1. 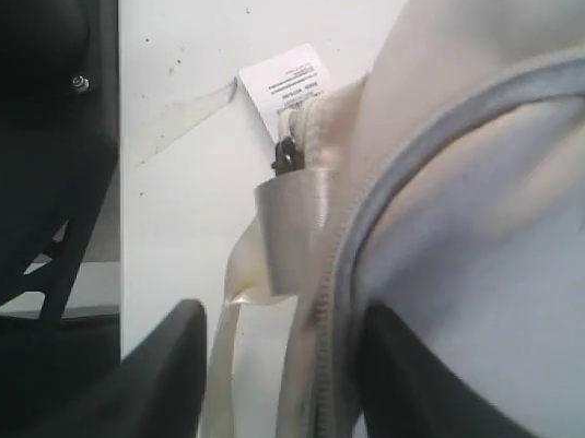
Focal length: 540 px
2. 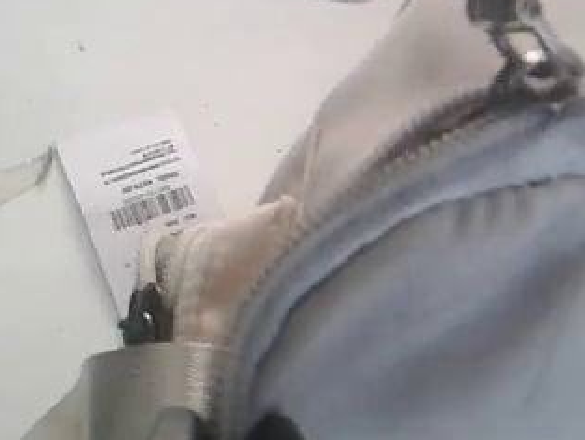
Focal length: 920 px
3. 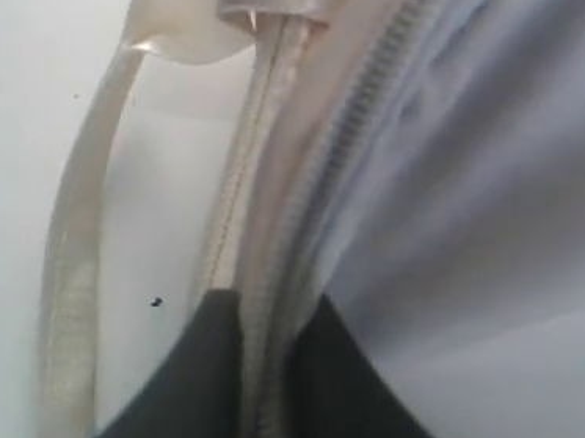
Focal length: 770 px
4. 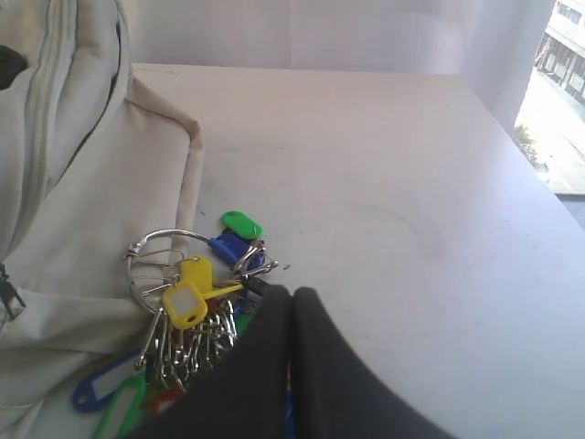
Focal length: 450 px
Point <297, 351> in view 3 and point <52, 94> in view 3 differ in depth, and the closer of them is point <297, 351> in view 3.
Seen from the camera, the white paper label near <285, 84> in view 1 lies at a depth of 31.0 centimetres.
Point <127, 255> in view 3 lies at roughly 25.1 centimetres from the camera.
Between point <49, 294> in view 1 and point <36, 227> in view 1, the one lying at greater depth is point <49, 294> in view 1.
